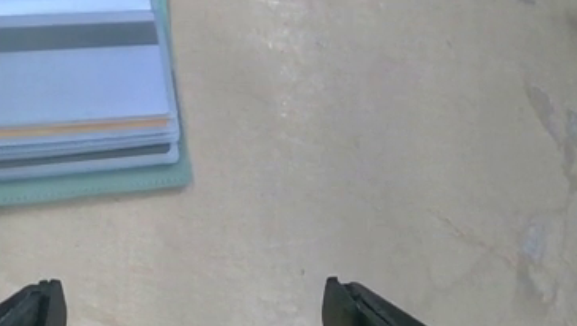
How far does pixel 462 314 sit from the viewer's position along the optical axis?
36.4cm

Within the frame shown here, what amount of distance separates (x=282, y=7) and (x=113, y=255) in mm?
157

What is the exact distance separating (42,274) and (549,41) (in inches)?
12.28

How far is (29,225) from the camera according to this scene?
0.298m

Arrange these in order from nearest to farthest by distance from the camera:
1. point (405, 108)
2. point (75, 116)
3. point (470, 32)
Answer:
point (75, 116) < point (405, 108) < point (470, 32)

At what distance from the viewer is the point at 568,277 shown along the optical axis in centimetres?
39.1

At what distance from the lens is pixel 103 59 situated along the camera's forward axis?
306 millimetres

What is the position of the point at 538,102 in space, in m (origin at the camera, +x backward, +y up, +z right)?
(-0.408, 0.035, 0.139)

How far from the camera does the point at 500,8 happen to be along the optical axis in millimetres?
413

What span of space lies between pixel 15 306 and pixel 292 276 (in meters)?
0.228

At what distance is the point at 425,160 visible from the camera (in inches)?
14.76

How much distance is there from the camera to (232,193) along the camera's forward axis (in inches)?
13.14

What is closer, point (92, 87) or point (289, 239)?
point (92, 87)

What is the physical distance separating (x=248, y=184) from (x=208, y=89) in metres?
0.051

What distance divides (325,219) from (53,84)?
14.7cm

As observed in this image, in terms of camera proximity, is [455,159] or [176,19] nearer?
[176,19]

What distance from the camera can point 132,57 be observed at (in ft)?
1.018

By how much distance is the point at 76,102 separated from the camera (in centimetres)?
29.5

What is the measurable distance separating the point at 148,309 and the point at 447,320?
15.3 cm

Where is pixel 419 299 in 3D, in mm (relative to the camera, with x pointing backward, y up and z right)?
(-357, -69, 64)

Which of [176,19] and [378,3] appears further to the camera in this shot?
[378,3]

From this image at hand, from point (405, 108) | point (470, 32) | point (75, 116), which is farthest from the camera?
point (470, 32)

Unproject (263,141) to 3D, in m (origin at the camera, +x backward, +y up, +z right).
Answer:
(-0.345, 0.011, -0.013)
